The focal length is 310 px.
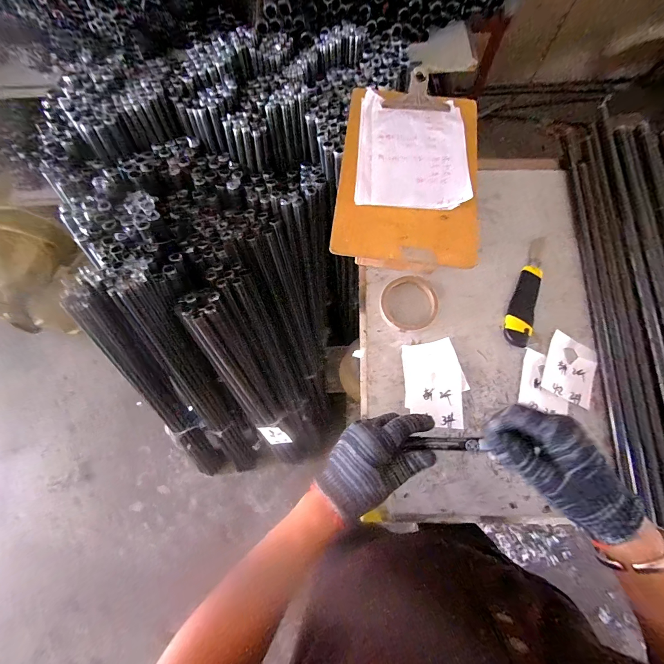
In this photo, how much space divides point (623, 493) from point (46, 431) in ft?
5.81

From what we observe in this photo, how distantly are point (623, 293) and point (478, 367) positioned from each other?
0.26 meters

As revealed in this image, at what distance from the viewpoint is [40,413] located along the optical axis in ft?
4.24

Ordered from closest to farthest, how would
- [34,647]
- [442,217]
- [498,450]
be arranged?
[498,450] → [442,217] → [34,647]

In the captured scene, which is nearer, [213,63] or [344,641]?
[344,641]

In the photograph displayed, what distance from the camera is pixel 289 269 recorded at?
2.414 ft

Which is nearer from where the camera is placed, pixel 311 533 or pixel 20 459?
pixel 311 533

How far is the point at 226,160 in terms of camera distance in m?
0.65

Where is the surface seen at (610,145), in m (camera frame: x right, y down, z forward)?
(0.513, -0.345, 0.576)

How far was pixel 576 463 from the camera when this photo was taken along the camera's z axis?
26.8cm

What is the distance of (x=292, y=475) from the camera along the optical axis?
112.1 centimetres

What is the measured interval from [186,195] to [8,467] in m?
1.45

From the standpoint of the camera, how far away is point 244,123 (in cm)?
60.9

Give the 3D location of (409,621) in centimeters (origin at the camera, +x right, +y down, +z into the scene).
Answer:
(9.2, 34.3, 37.0)

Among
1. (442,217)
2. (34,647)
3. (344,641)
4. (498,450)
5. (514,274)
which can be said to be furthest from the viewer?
(34,647)

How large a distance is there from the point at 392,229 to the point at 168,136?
544 millimetres

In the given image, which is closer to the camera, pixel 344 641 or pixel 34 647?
pixel 344 641

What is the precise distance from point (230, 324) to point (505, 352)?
0.51 metres

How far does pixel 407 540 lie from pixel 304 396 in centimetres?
60.1

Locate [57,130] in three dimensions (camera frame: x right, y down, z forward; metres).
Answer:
(-0.559, -0.411, 0.638)

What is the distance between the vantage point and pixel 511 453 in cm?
28.6

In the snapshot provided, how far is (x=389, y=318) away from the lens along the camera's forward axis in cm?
49.5

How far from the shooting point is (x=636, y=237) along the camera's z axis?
1.657ft
